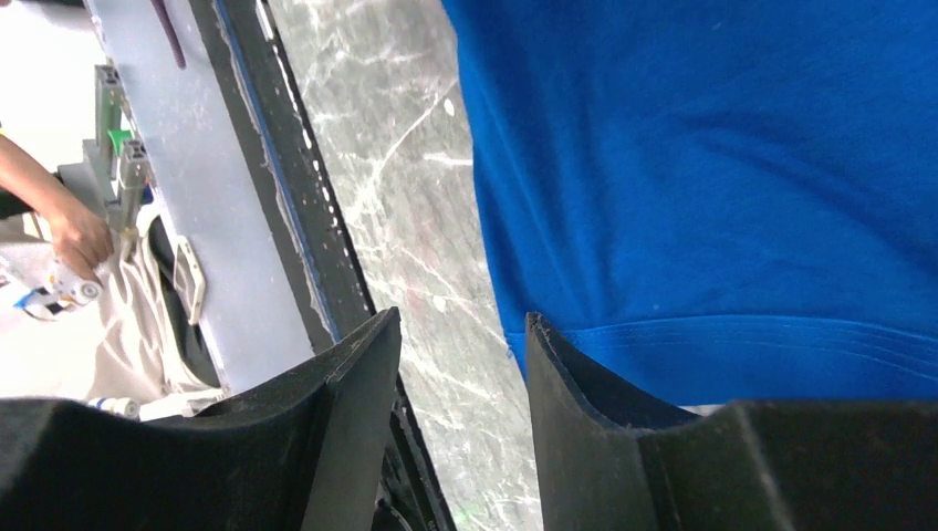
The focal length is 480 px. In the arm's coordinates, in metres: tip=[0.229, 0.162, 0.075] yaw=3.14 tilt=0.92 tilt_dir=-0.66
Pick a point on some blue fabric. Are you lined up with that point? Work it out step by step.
Blue fabric: at (705, 132)
Going straight down, the gripper lands at: (564, 277)
Gap right in the picture ≈ 0.043 m
Gap up in the picture ≈ 0.056 m
Picture right, in the arm's axes = (cos(yaw), sin(yaw)) = (cos(3.14), sin(3.14)) = (-1.000, 0.002)
Picture up, in the arm's axes = (-sin(yaw), cos(yaw)) = (-0.002, -1.000)
Move = gap right × picture right + gap up × picture up = 0.043 × (-1.000, 0.002) + 0.056 × (-0.002, -1.000) = (-0.043, -0.056) m
Goal = tip + move = (0.229, 0.162) + (-0.043, -0.056) = (0.186, 0.106) m
Distance to move = √((-0.043)² + (-0.056)²) = 0.071 m
Lined up (within 0.02 m)? 0.071 ≥ 0.02, so no
